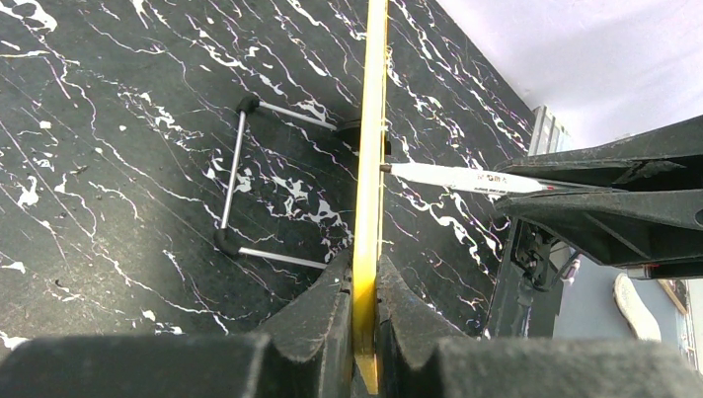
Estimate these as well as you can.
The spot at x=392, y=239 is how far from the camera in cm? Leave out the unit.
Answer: 45.8
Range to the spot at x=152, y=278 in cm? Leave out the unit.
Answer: 30.9
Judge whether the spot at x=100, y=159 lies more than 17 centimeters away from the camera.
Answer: Yes
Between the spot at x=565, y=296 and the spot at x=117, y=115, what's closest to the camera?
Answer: spot at x=117, y=115
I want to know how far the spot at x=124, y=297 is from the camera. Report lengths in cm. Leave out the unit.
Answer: 29.4
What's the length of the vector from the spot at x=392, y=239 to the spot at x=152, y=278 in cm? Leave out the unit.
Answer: 23.9
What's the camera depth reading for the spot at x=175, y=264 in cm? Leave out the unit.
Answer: 32.2
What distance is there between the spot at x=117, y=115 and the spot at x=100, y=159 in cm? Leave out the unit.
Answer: 4.1
